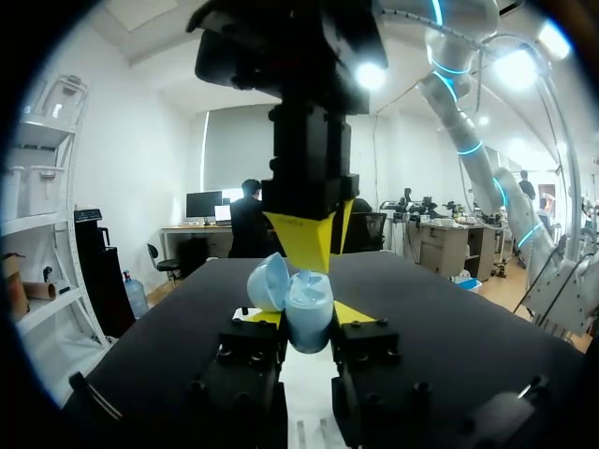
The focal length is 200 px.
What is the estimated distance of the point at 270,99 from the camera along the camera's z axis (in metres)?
2.373

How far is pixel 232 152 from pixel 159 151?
1.076 m

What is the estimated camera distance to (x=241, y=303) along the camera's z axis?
35.0 cm

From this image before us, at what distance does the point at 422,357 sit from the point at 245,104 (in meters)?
3.217

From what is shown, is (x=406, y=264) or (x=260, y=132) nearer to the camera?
(x=406, y=264)

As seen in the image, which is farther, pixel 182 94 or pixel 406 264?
pixel 182 94

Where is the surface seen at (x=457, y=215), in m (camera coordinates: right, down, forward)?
(1.926, -0.172, 2.019)

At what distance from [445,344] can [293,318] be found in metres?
0.241

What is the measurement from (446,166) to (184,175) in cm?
414.9

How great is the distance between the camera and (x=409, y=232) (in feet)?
6.740

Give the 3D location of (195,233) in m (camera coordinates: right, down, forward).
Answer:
(-1.567, 0.062, 2.407)

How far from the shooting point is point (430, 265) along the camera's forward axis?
1629 millimetres

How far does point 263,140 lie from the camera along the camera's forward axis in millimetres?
2555

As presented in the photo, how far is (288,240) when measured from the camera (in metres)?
0.086

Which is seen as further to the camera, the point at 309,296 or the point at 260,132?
the point at 260,132

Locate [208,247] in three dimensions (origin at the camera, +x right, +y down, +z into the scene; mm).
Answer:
(-1431, 265, 2550)

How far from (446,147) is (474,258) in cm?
205.0

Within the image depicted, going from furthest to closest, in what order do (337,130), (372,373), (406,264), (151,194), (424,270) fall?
1. (151,194)
2. (406,264)
3. (424,270)
4. (337,130)
5. (372,373)

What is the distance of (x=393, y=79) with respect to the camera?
5.619 feet

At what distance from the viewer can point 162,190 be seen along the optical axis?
1.935 meters

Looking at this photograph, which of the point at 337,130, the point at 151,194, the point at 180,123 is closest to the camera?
the point at 337,130

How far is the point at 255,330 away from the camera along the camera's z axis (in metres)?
0.074

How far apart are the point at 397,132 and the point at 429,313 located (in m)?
3.053
